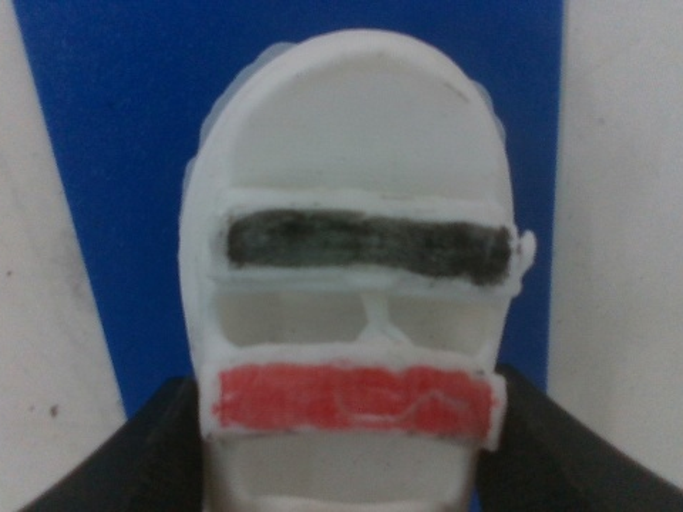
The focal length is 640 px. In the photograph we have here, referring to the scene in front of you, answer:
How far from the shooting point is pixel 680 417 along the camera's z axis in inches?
6.69

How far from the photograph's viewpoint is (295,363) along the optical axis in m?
0.091

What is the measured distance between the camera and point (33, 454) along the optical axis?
14.8cm

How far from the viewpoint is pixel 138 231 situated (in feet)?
0.428

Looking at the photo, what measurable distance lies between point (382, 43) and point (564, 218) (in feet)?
0.221

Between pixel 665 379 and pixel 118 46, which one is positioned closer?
pixel 118 46

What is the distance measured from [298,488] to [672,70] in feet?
0.365

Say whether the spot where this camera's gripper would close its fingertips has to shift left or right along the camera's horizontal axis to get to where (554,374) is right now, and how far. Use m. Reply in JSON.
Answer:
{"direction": "right", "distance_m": 0.051}

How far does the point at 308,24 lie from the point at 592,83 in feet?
0.196

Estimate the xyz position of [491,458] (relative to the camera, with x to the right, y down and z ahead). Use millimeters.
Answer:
(25, 34, 109)

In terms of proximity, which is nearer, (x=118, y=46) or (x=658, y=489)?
(x=658, y=489)

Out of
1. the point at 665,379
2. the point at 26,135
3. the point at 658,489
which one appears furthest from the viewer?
the point at 665,379

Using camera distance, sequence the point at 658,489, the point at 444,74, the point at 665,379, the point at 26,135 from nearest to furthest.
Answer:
1. the point at 658,489
2. the point at 444,74
3. the point at 26,135
4. the point at 665,379

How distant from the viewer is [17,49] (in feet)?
0.384

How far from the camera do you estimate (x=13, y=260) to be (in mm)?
131

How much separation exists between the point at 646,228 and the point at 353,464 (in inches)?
3.69

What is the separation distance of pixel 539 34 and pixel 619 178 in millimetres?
38

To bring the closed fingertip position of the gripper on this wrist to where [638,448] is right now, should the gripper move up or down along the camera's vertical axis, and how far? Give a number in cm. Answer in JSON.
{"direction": "down", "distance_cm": 2.2}

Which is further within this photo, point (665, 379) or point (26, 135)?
point (665, 379)

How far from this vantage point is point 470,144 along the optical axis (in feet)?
0.326

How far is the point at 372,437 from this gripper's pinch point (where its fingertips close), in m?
0.025

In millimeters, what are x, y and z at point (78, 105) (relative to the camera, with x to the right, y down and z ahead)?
(-50, -28, 122)

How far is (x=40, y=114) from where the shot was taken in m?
0.121

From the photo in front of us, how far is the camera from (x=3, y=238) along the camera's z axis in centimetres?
12.9

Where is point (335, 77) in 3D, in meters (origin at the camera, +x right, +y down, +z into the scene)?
(-0.001, -0.027, 0.096)

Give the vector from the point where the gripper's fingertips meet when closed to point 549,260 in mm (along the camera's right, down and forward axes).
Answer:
(46, -28, 29)
